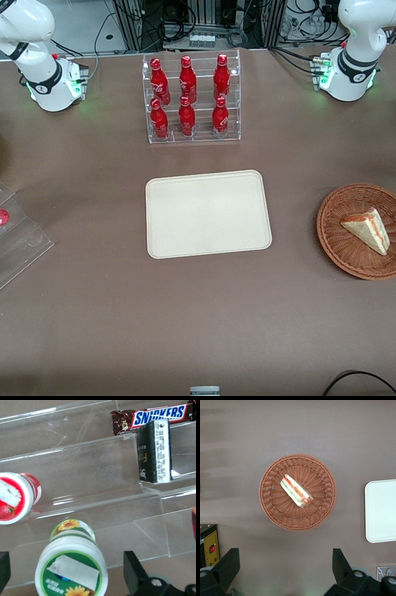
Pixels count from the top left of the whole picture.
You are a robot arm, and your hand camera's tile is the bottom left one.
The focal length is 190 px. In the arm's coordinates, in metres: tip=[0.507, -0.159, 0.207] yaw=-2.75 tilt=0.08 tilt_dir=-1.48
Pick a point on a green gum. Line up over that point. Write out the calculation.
Green gum: at (70, 573)
Spot straight below the gripper: (67, 553)
Error right in the image ≈ 0.003 m
Error up in the image ≈ -0.008 m
Image right, in the arm's axes = (cos(yaw), sin(yaw)) = (cos(-2.75), sin(-2.75)) = (-0.924, -0.382)
Image up, in the arm's axes = (-sin(yaw), cos(yaw)) = (0.382, -0.924)
Move = error right × image right + error up × image up = 0.003 × (-0.924, -0.382) + (-0.008) × (0.382, -0.924) = (-0.006, 0.006) m
New position = tip + move = (0.507, -0.159) + (-0.006, 0.006) = (0.501, -0.153) m
Length of the move = √((-0.006)² + 0.006²) = 0.008 m
Already lined up (within 0.02 m)? 0.008 < 0.02, so yes
